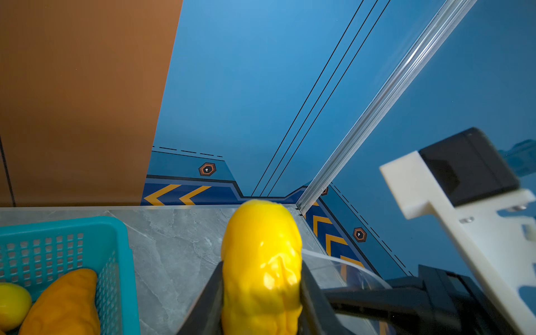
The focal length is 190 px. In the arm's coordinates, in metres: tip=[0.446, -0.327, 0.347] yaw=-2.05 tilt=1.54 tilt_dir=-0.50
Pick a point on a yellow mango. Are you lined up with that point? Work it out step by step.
Yellow mango: at (261, 244)
Going straight down, the gripper lands at: (262, 270)
Gap right in the picture ≈ -0.012 m
Gap up in the picture ≈ -0.006 m, ignoring height (the point only appears above the landing spot because of the viewpoint)
Picture right, in the arm's axes = (cos(yaw), sin(yaw)) = (cos(-2.05), sin(-2.05)) = (-0.461, -0.887)
Picture up, in the arm's axes = (-sin(yaw), cos(yaw)) = (0.887, -0.461)
Move = gap right × picture right + gap up × picture up = -0.012 × (-0.461, -0.887) + (-0.006) × (0.887, -0.461) = (0.000, 0.013) m
Goal = tip + move = (0.446, -0.327) + (0.000, 0.013) = (0.446, -0.314) m
Distance to move = √(0.000² + 0.013²) = 0.013 m
Lined up (within 0.02 m)? 0.013 < 0.02, so yes
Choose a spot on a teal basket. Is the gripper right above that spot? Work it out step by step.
Teal basket: at (47, 249)
Going straight down, the gripper lands at: (262, 270)
Gap right in the picture ≈ -0.200 m
Gap up in the picture ≈ 0.116 m
Picture right, in the arm's axes = (cos(yaw), sin(yaw)) = (cos(-2.05), sin(-2.05)) = (-0.461, -0.887)
Picture up, in the arm's axes = (-sin(yaw), cos(yaw)) = (0.887, -0.461)
Move = gap right × picture right + gap up × picture up = -0.200 × (-0.461, -0.887) + 0.116 × (0.887, -0.461) = (0.195, 0.124) m
Goal = tip + move = (0.446, -0.327) + (0.195, 0.124) = (0.641, -0.203) m
Distance to move = √(0.195² + 0.124²) = 0.231 m
Lined up (within 0.02 m)? 0.231 ≥ 0.02, so no
